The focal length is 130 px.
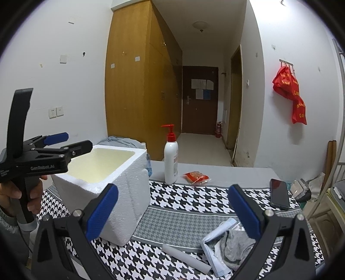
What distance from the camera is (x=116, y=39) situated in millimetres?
1183

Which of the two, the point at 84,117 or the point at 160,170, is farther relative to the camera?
the point at 84,117

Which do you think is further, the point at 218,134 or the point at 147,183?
the point at 218,134

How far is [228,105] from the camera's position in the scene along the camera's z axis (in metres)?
2.76

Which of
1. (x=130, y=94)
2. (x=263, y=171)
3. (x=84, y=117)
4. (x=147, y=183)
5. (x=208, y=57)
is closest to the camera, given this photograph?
(x=147, y=183)

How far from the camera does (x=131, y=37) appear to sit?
114.7 centimetres

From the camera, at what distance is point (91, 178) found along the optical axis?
0.31 m

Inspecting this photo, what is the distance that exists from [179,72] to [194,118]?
1.42m

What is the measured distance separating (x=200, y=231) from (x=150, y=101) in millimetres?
1570

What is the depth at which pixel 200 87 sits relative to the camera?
11.463 ft

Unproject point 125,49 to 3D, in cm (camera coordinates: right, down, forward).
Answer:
(-57.7, -119.0, 122.1)

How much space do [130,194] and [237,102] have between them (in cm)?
275.4

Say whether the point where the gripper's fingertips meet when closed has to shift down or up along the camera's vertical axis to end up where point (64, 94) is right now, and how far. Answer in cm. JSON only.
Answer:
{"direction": "up", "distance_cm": 53.7}

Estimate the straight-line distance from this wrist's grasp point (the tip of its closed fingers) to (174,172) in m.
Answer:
0.31

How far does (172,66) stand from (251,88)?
1735mm

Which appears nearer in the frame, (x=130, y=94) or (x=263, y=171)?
(x=263, y=171)

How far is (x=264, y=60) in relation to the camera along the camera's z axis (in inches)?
33.84

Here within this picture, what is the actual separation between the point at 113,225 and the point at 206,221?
0.731 ft

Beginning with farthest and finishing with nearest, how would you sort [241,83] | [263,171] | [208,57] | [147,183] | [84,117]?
[208,57], [241,83], [84,117], [263,171], [147,183]

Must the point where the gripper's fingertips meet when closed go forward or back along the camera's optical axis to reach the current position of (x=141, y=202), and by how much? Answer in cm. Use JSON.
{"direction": "forward", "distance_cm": 15.9}

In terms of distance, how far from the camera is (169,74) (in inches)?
86.87

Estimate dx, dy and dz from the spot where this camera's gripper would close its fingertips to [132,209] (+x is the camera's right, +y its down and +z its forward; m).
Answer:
(-0.085, 0.096, 0.117)

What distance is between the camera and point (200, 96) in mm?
3575

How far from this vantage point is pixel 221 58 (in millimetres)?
3022

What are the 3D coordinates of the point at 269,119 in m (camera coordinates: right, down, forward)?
(0.974, -0.274, 1.051)

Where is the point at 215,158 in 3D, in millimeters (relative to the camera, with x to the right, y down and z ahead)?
(806, 224, 2371)

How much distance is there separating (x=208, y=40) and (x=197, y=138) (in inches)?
104.10
